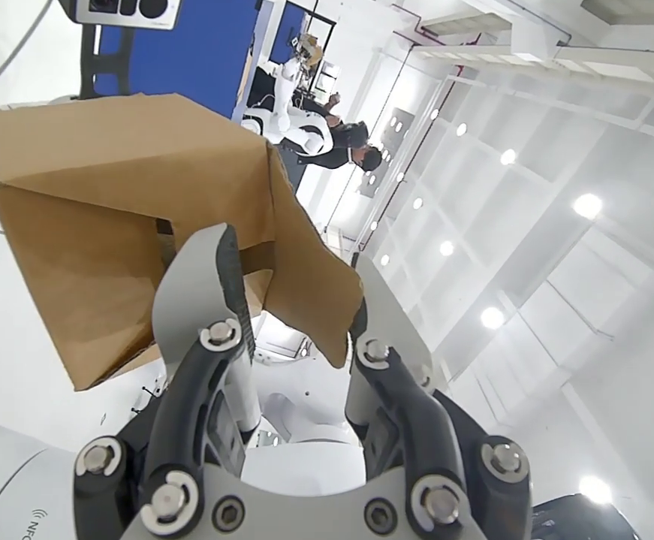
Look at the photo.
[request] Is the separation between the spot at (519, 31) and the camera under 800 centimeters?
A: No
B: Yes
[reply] B
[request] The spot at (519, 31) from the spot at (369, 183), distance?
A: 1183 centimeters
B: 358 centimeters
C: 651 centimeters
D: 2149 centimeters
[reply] B
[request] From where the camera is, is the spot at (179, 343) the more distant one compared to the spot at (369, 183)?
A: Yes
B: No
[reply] B
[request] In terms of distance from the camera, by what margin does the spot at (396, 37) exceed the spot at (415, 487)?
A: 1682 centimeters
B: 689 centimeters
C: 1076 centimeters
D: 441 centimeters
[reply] B
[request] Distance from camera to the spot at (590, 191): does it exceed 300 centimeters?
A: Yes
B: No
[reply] A
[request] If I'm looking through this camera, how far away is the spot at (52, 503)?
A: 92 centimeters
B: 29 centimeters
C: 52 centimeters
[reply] B
